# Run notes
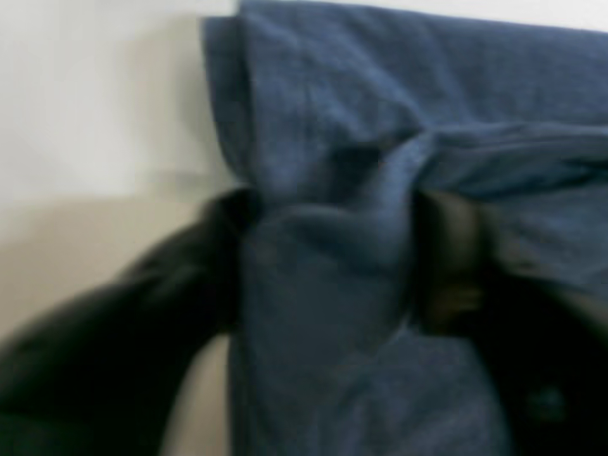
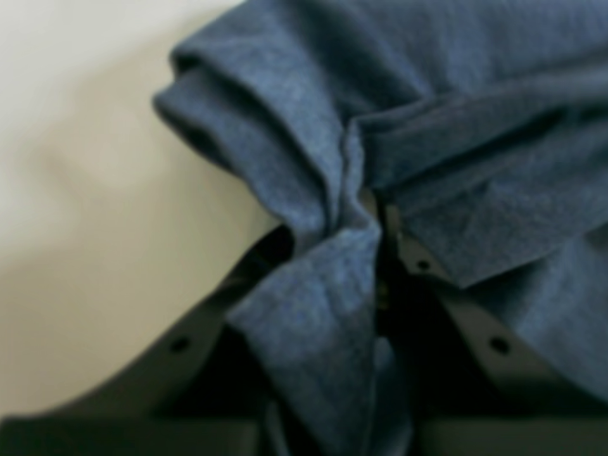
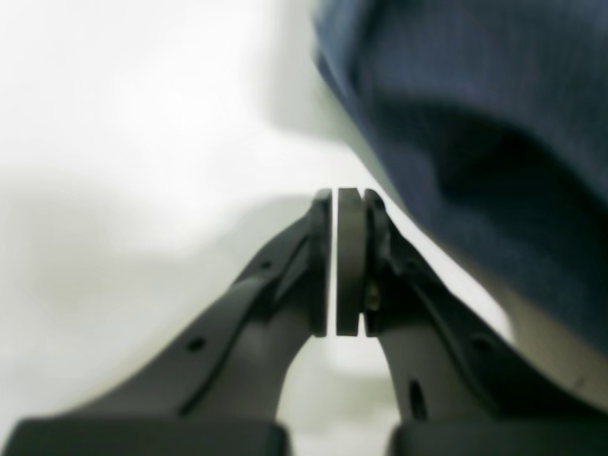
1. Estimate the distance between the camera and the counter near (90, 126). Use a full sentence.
The z-distance from the camera to the counter near (90, 126) is 15.4 centimeters.
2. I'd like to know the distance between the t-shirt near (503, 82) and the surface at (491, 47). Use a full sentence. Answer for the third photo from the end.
The t-shirt near (503, 82) and the surface at (491, 47) are 1.2 centimeters apart.
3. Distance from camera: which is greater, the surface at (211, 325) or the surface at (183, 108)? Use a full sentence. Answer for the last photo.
Measured from the camera, the farther of the surface at (211, 325) and the surface at (183, 108) is the surface at (183, 108).
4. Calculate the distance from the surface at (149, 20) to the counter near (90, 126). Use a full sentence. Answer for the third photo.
The distance of the surface at (149, 20) from the counter near (90, 126) is about 5.1 centimeters.
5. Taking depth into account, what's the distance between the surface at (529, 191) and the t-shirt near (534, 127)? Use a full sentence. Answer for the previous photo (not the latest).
The surface at (529, 191) and the t-shirt near (534, 127) are 2.3 centimeters apart.
